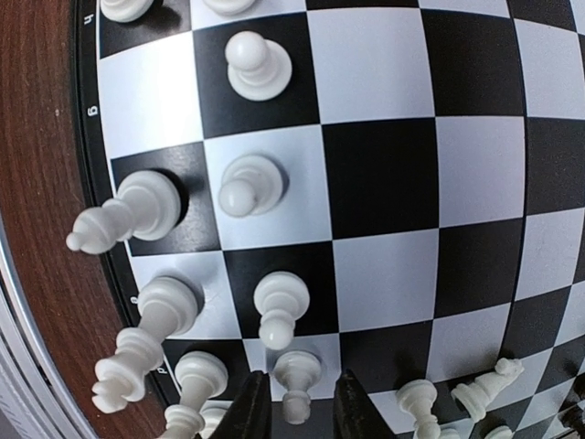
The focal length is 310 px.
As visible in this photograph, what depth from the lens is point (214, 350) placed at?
0.319ft

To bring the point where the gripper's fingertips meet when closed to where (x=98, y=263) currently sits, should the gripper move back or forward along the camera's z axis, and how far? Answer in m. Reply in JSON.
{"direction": "forward", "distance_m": 0.017}

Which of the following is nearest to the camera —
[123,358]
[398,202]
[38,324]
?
[123,358]

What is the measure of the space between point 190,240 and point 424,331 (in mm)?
80

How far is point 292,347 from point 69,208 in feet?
0.339

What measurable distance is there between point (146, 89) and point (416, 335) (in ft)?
0.370

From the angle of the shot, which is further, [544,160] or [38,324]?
[38,324]

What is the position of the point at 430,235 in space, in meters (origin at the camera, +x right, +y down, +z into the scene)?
(0.039, 0.005, 0.084)

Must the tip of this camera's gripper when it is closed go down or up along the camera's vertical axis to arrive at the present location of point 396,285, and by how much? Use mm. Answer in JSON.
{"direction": "up", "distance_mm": 34}

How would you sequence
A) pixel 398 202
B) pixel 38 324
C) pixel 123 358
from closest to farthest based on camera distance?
pixel 123 358 → pixel 398 202 → pixel 38 324

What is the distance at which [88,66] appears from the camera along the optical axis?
7.4cm

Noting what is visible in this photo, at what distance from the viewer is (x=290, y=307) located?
79mm

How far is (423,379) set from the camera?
0.099 m

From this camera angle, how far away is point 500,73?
0.071 meters

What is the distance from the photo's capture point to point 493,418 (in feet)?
0.353

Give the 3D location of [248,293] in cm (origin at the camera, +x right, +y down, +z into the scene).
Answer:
(-1.5, 2.3, 9.1)

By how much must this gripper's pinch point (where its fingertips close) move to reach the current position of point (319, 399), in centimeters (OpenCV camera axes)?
(0.7, 1.3, 1.0)

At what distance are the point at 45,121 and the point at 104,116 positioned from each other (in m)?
0.049

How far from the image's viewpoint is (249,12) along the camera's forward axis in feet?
0.230

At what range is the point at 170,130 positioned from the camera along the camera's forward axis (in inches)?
3.10

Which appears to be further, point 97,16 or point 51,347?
point 51,347

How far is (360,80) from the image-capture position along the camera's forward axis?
0.243 feet

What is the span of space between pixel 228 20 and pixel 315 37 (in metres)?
0.024

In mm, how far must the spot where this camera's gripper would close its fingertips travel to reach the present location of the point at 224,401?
37

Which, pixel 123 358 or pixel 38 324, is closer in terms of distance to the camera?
pixel 123 358

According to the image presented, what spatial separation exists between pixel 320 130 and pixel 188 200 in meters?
0.041

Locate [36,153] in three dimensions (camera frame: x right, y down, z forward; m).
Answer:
(-0.111, -0.027, 0.098)
